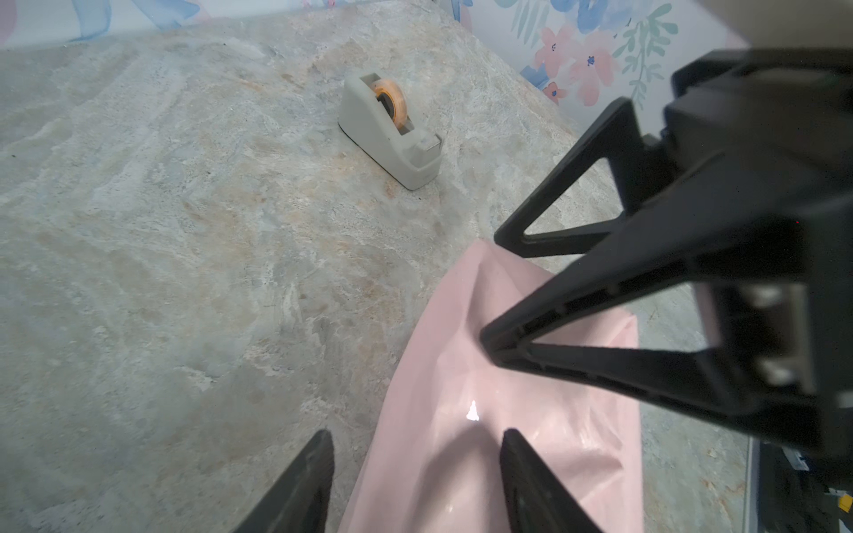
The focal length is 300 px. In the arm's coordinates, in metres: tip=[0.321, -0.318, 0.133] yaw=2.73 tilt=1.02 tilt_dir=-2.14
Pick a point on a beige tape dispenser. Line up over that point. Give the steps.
Beige tape dispenser: pixel (390, 129)
Where the gripper would land: (417, 445)
Gap right in the image ~ -0.004 m
Gap up in the image ~ 0.264 m
Image right, in the arm's axes = (cos(yaw), sin(yaw)) = (cos(2.73), sin(2.73)) = (-0.916, 0.400)
Image up, in the arm's axes = (-sin(yaw), cos(yaw)) = (-0.400, -0.916)
Move = gap right * image right + gap up * image up = -0.004 * (-0.916, 0.400) + 0.264 * (-0.400, -0.916) = (-0.102, -0.243) m
Target = tip + move = (0.321, -0.318) + (-0.102, -0.243) = (0.219, -0.561) m
Length of the move = sqrt((-0.102)**2 + (-0.243)**2) = 0.264 m
Lined up before the move (within 0.02 m)? 0.264 >= 0.02, so no
